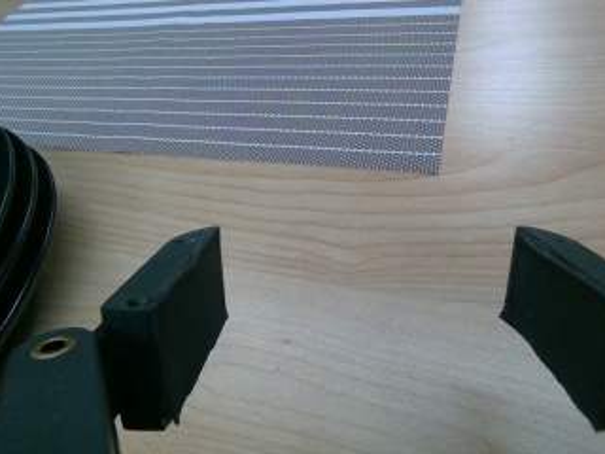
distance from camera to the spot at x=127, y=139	0.260 m
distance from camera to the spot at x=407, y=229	0.173 m
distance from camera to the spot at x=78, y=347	0.064 m
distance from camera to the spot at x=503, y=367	0.131 m
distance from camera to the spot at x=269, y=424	0.138 m
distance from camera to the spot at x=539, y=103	0.201 m
